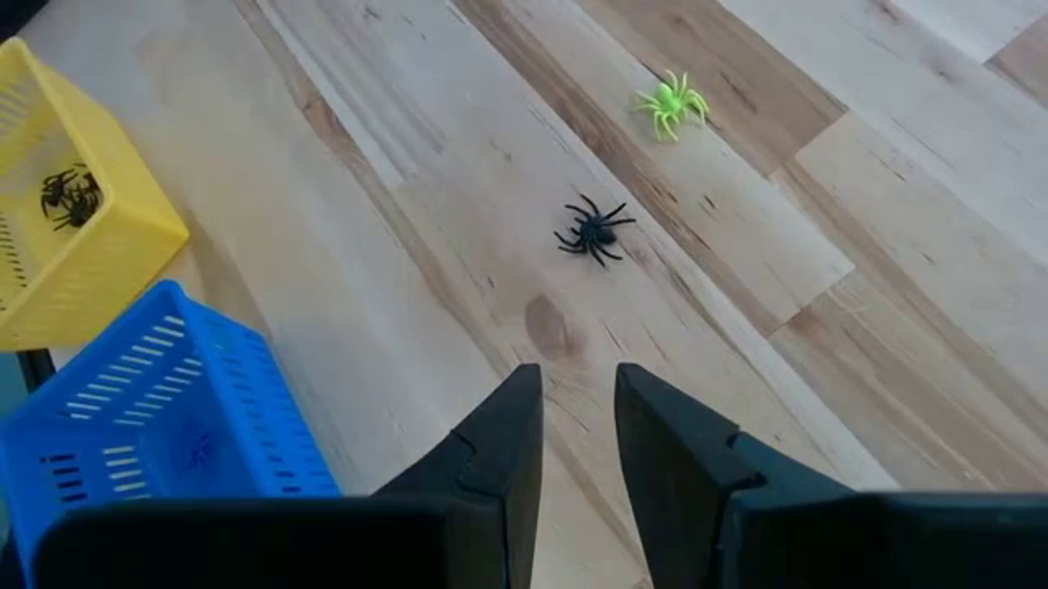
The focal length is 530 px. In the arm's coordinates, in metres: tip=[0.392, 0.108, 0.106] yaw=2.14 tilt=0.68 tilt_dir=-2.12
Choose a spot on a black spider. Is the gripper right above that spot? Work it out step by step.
Black spider: pixel (593, 229)
Going straight down, the gripper lands at: (654, 404)
Offset right in the picture: about -0.022 m
Offset up in the picture: about 0.075 m
Picture right, in the arm's axes = (cos(yaw), sin(yaw)) = (cos(2.14), sin(2.14)) = (-0.539, 0.842)
Picture up, in the arm's axes = (-sin(yaw), cos(yaw)) = (-0.842, -0.539)
Move = offset right * picture right + offset up * picture up = -0.022 * (-0.539, 0.842) + 0.075 * (-0.842, -0.539) = (-0.051, -0.059) m
New position = tip + move = (0.392, 0.108) + (-0.051, -0.059) = (0.341, 0.049) m
Distance to move = sqrt((-0.051)^2 + (-0.059)^2) = 0.078 m
Lined up (within 0.02 m)? 0.078 >= 0.02, so no
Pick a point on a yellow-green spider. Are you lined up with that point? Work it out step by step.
Yellow-green spider: pixel (672, 103)
Going straight down, the gripper lands at: (654, 404)
Offset right in the picture: about 0.015 m
Offset up in the picture: about 0.129 m
Picture right, in the arm's axes = (cos(yaw), sin(yaw)) = (cos(2.14), sin(2.14)) = (-0.539, 0.842)
Picture up, in the arm's axes = (-sin(yaw), cos(yaw)) = (-0.842, -0.539)
Move = offset right * picture right + offset up * picture up = 0.015 * (-0.539, 0.842) + 0.129 * (-0.842, -0.539) = (-0.117, -0.057) m
New position = tip + move = (0.392, 0.108) + (-0.117, -0.057) = (0.275, 0.051) m
Distance to move = sqrt((-0.117)^2 + (-0.057)^2) = 0.130 m
Lined up (within 0.02 m)? 0.130 >= 0.02, so no
